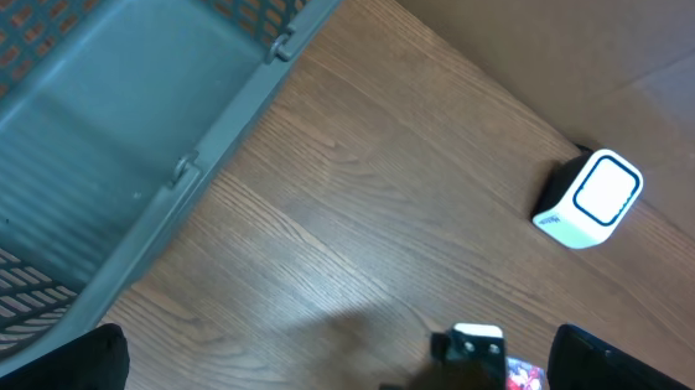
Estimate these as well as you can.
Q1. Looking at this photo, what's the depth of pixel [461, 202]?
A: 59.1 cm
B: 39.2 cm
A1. A

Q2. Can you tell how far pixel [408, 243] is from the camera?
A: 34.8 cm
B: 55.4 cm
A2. B

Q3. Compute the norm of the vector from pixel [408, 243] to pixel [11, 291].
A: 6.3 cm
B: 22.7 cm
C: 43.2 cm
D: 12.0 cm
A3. C

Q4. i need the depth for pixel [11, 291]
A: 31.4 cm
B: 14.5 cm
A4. A

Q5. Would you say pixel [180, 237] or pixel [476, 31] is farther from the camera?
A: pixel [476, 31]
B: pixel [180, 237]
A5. A

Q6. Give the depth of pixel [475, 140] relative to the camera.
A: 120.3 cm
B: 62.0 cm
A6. B

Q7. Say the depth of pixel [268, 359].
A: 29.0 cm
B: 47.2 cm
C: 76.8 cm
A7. B

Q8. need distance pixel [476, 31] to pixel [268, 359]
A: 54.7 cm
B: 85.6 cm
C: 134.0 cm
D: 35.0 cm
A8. A

